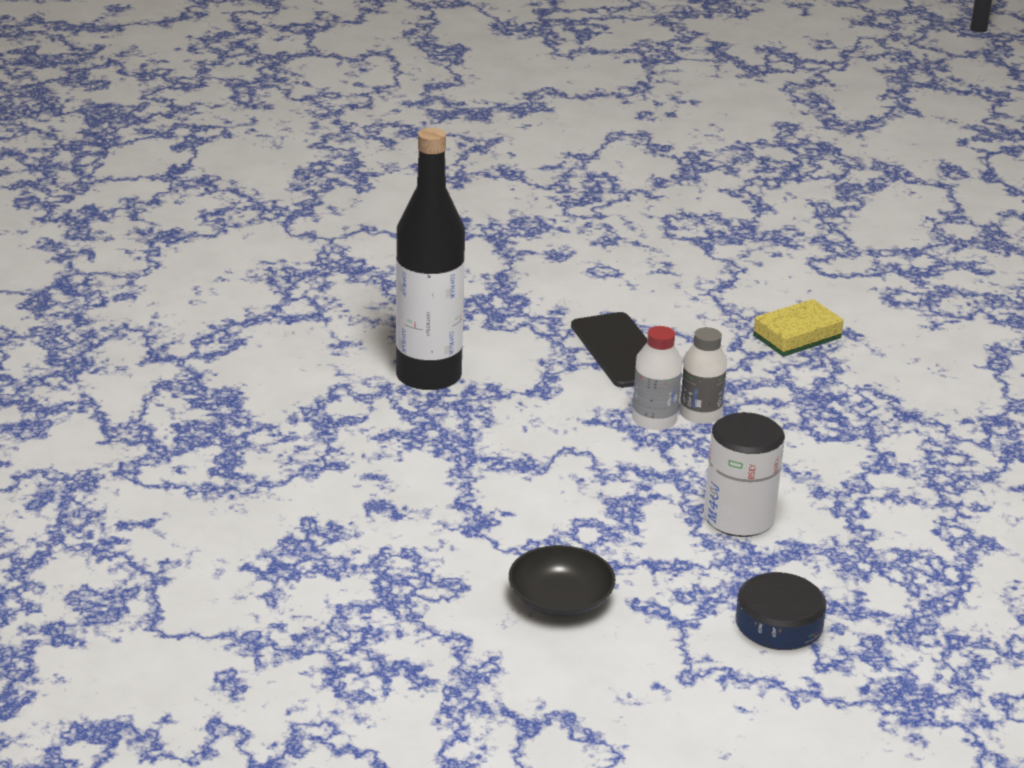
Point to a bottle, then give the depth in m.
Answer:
[430, 276], 2.275 m

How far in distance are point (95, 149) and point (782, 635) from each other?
1340 mm

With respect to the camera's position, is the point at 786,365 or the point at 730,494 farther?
the point at 786,365

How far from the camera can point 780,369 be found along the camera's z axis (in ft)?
7.927

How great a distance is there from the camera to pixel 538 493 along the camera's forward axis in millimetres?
2186

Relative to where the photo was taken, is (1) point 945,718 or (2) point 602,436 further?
(2) point 602,436

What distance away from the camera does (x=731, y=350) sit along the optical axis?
244.9 cm

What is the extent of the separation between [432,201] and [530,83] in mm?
889

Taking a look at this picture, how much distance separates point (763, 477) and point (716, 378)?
0.717 feet

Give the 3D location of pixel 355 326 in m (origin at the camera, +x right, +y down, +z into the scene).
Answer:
(-0.186, -0.068, 2.468)

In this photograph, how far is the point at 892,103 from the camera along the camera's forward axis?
3.073m

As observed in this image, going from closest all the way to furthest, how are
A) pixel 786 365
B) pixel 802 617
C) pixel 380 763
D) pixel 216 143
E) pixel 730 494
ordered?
1. pixel 380 763
2. pixel 802 617
3. pixel 730 494
4. pixel 786 365
5. pixel 216 143

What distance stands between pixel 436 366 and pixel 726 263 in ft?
1.582

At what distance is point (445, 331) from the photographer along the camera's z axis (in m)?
2.317

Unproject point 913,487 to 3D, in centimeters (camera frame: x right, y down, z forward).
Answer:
(42.9, 11.1, 221.8)

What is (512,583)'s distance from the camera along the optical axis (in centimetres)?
201.1

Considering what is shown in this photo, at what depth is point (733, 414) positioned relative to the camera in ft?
6.970

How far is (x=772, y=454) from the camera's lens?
2081mm
